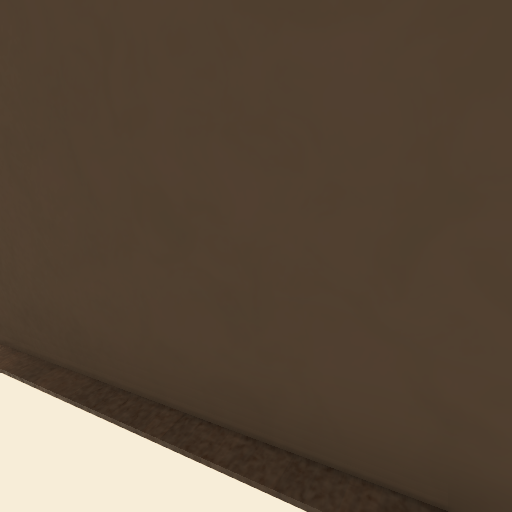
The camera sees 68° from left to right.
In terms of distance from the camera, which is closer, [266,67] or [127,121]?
[266,67]

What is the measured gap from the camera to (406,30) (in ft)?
3.79

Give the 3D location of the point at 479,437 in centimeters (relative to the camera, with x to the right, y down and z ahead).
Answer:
(87.9, 71.3, 149.7)

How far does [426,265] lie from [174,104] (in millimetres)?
1250

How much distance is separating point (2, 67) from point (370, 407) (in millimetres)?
2744

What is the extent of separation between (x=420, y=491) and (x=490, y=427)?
52.5cm

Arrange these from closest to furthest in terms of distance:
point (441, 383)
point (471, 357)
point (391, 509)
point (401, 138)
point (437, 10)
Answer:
point (437, 10)
point (401, 138)
point (471, 357)
point (441, 383)
point (391, 509)

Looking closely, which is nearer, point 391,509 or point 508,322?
point 508,322

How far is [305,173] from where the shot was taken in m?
1.49

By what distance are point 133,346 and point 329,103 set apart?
6.538ft

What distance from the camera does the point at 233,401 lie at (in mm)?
2214

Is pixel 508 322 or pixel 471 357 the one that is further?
pixel 471 357

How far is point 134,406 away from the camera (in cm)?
264.7

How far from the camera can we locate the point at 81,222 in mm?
2375

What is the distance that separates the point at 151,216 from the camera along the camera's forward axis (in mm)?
2027

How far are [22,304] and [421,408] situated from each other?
314.5cm

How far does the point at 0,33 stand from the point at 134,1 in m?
1.08

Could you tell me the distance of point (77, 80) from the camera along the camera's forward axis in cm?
195.8

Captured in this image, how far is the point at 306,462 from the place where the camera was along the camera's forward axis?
2.04 metres

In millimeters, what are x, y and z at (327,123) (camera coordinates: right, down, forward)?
(258, -479, 1376)

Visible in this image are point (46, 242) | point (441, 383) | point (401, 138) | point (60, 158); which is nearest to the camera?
point (401, 138)

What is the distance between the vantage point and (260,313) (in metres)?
1.87

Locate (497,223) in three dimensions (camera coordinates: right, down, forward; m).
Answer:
(0.767, -0.103, 1.210)
